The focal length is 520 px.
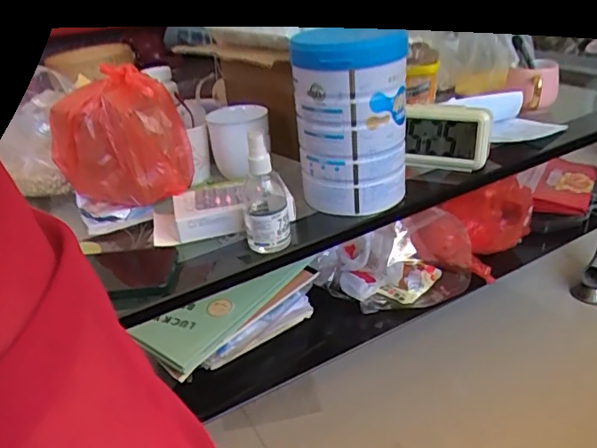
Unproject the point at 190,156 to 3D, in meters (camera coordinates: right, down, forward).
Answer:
(-0.131, -0.082, 0.627)

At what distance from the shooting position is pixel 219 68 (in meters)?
0.727

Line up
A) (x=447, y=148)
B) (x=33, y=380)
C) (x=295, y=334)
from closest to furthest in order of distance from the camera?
1. (x=33, y=380)
2. (x=447, y=148)
3. (x=295, y=334)

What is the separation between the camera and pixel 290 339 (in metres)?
0.744

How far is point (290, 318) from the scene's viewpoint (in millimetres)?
737

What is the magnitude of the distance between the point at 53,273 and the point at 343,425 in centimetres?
78.0

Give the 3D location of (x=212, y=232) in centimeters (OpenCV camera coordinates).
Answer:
(-8.9, 0.9, 53.6)

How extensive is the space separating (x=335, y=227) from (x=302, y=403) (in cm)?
43.4

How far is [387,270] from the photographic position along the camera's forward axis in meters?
0.731

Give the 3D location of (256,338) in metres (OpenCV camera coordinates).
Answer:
(-0.058, 0.156, 0.706)

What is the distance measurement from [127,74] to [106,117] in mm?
53

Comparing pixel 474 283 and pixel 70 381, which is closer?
pixel 70 381

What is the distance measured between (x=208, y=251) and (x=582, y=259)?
2.272 ft

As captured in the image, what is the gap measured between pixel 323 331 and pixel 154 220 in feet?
1.006

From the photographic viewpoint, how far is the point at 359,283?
0.762m

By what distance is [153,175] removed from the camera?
0.584 metres

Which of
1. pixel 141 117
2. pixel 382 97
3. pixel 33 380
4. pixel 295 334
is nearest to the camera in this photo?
pixel 33 380

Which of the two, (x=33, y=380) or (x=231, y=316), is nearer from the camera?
(x=33, y=380)

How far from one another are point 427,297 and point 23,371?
63.5cm

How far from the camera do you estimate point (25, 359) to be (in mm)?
174

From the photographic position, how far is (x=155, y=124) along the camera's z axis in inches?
22.44

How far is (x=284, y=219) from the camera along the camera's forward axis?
52.9 cm
